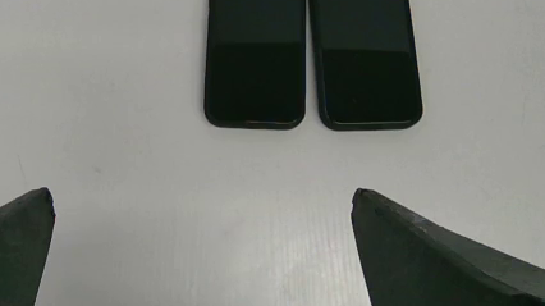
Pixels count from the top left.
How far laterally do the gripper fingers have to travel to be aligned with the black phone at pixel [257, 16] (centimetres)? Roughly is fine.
right by 4 cm
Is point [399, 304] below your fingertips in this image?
yes
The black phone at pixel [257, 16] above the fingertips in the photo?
yes
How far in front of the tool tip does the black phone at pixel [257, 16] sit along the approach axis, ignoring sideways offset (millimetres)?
approximately 241 mm
